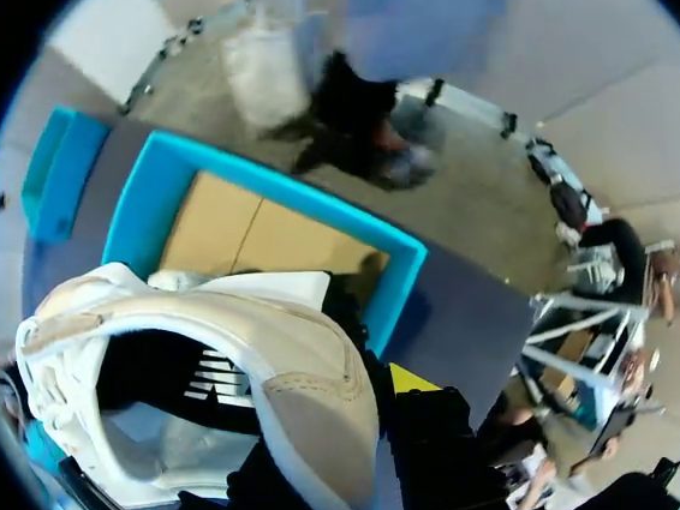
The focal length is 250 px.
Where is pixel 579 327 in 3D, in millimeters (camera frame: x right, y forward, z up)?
(1068, 716, -308)

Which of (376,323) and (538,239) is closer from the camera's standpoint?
(376,323)

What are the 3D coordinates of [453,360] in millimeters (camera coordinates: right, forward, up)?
(189, 368, -178)

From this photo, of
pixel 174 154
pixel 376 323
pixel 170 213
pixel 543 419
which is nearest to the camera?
pixel 376 323

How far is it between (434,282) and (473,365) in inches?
6.81

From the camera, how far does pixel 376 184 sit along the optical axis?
3.851 ft

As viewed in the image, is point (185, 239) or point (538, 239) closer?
point (185, 239)

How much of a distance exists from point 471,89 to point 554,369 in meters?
1.474

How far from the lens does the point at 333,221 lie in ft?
1.026

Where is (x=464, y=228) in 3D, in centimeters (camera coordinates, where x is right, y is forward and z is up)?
(62.5, 116.9, 14.3)

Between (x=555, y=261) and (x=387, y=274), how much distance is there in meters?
1.530

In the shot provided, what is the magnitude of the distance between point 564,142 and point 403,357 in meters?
1.618

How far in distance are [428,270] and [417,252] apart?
0.517ft

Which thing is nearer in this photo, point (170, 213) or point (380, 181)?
point (170, 213)

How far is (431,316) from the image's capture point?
373 mm

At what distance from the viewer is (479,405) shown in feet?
1.191

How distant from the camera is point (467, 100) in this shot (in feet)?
3.914

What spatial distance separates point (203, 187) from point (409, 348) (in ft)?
1.401

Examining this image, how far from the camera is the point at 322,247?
367 millimetres

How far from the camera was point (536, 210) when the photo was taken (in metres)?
1.179

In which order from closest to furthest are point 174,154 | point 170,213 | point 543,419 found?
point 174,154
point 170,213
point 543,419

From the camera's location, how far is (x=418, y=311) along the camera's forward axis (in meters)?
0.373

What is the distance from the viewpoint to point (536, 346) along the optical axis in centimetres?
95.8
